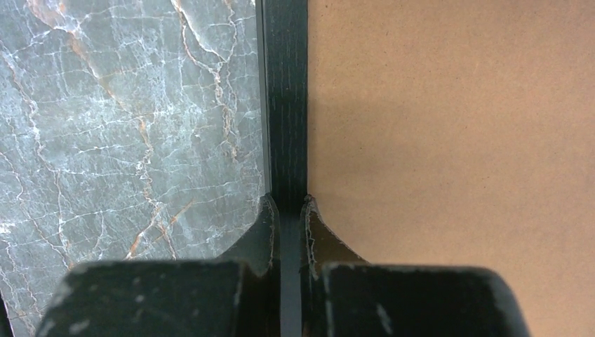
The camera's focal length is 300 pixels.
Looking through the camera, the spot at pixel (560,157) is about eighteen centimetres away.
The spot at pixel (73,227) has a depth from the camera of eighteen centimetres.
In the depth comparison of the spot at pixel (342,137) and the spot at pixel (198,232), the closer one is the spot at pixel (342,137).
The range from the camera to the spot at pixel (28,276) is nineteen centimetres.
